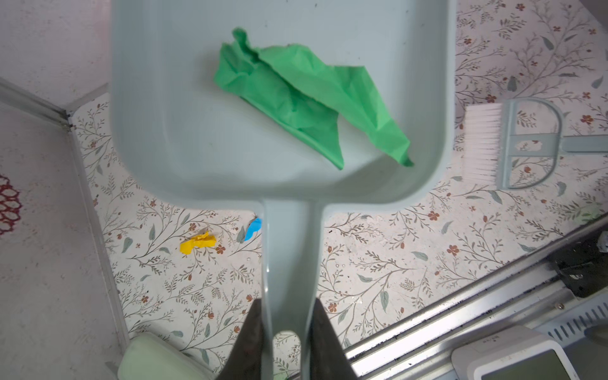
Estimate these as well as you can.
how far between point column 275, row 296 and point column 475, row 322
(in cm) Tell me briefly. Roughly 47.2 centimeters in a straight line.
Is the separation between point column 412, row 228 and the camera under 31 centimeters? No.
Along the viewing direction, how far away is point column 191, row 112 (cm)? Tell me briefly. Maybe 9.4 centimeters.
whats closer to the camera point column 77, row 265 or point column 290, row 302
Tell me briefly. That's point column 290, row 302.
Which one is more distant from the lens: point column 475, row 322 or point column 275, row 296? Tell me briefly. Looks like point column 475, row 322.
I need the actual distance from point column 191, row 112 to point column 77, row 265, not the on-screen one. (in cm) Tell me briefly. About 58.3 centimeters apart.
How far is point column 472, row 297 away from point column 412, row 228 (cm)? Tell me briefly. About 14.3 centimeters.
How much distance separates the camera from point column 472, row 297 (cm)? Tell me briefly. About 37.1 centimeters from the camera.
